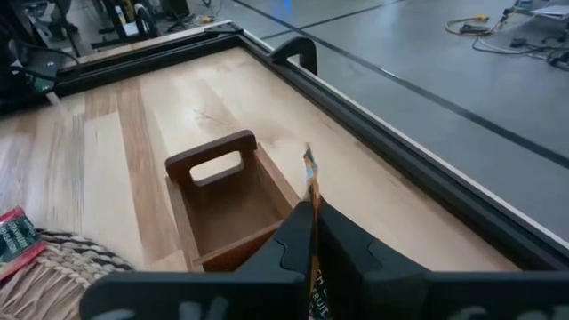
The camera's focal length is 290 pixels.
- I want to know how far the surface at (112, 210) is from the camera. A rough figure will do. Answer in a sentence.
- The camera is separated from the surface at (112, 210) by 26 cm.
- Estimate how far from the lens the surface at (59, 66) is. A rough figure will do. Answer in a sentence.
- From the lens, the surface at (59, 66) is about 47 cm away.
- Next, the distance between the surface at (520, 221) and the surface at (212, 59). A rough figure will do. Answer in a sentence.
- Taking depth into account, the surface at (520, 221) and the surface at (212, 59) are 47 cm apart.
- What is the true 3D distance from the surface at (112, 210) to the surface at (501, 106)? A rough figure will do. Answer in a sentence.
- Taking depth into account, the surface at (112, 210) and the surface at (501, 106) are 206 cm apart.
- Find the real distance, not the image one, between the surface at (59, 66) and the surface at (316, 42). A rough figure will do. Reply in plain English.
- Straight-line distance, the surface at (59, 66) to the surface at (316, 42): 243 cm.
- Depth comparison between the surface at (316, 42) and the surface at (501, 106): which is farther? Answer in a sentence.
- Measured from the camera, the farther of the surface at (316, 42) and the surface at (501, 106) is the surface at (316, 42).
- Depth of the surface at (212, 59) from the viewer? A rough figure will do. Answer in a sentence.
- The range from the camera to the surface at (212, 59) is 50 cm.
